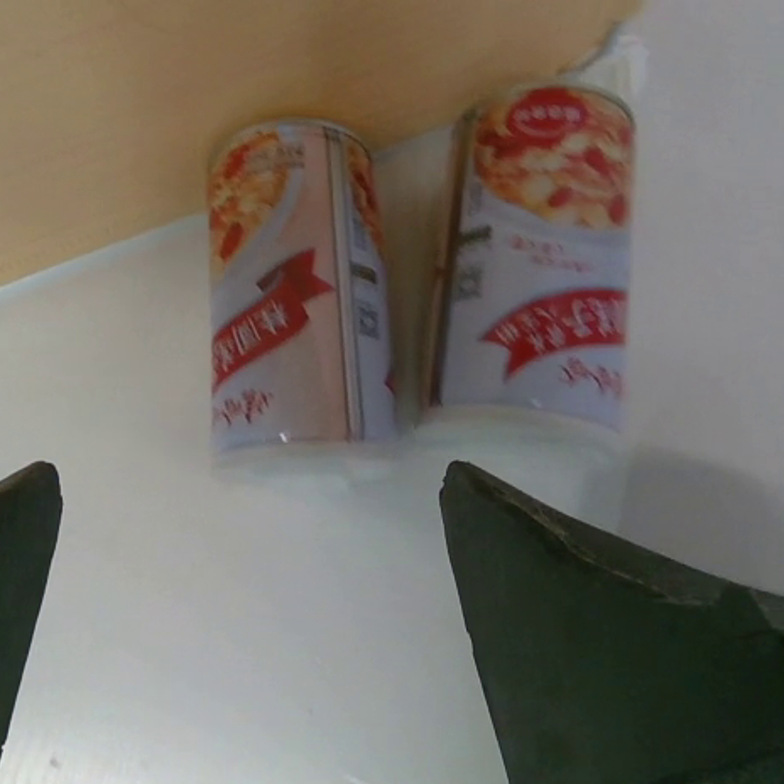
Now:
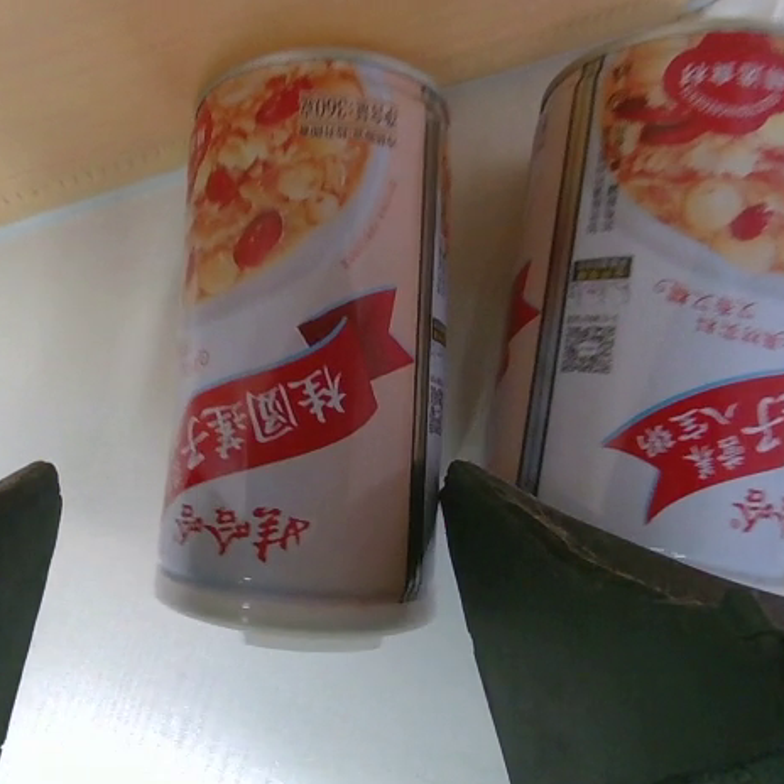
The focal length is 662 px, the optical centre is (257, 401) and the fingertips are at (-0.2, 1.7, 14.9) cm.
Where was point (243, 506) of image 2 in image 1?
[237, 395]
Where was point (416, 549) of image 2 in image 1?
[354, 407]
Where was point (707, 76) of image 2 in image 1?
[531, 115]
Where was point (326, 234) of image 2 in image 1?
[266, 226]
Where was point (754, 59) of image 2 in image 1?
[557, 103]
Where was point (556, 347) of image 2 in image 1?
[451, 287]
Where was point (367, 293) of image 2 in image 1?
[294, 253]
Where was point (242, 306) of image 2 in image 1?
[226, 281]
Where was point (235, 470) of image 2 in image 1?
[231, 375]
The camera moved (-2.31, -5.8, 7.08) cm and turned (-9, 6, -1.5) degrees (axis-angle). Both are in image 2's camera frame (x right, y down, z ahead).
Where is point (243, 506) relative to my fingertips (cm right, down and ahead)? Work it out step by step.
In image 1: (237, 395)
Lens distortion: small
Corrected for the turn = (237, 395) rotated by (9, -6, 1.5) degrees = (168, 288)
Disparity in y = 288 − 506 = -218 px
Pixels from centre = 288 − 401 = -113 px
Depth = (focal length × move down − pixels from centre × move ahead) ÷ disparity = (662 × (-5.8) − (-113) × 7.08) ÷ (-218) = (-3839.6 − (-800.04)) ÷ (-218) = -3039.56 ÷ (-218) = 13.9 cm
Right of the camera = (x − centre x) × depth ÷ focal length = (243 − 257) × 13.9 ÷ 662 = -0.3 cm
Down from the camera = (y − centre y) × depth ÷ focal length = (506 − 401) × 13.9 ÷ 662 = 2.2 cm
Offset = (right, down, depth) − fingertips = (-0.3, 2.2, 13.9) − (-0.2, 1.7, 14.9) = (-0.1, 0.5, -1.0) cm
Between the fingers? yes
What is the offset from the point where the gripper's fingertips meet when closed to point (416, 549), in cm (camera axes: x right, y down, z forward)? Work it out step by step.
In image 1: (354, 407)
Lens distortion: small
Corrected for the turn = (354, 407) rotated by (9, -6, 1.5) degrees = (286, 304)
Disparity in y = 304 − 549 = -245 px
Pixels from centre = 304 − 401 = -97 px
Depth = (focal length × move down − pixels from centre × move ahead) ÷ disparity = (662 × (-5.8) − (-97) × 7.08) ÷ (-245) = (-3839.6 − (-686.76)) ÷ (-245) = -3152.84 ÷ (-245) = 12.9 cm
Right of the camera = (x − centre x) × depth ÷ focal length = (416 − 257) × 12.9 ÷ 662 = 3.1 cm
Down from the camera = (y − centre y) × depth ÷ focal length = (549 − 401) × 12.9 ÷ 662 = 2.9 cm
Offset = (right, down, depth) − fingertips = (3.1, 2.9, 12.9) − (-0.2, 1.7, 14.9) = (3.3, 1.2, -2.0) cm
Between the fingers? maybe
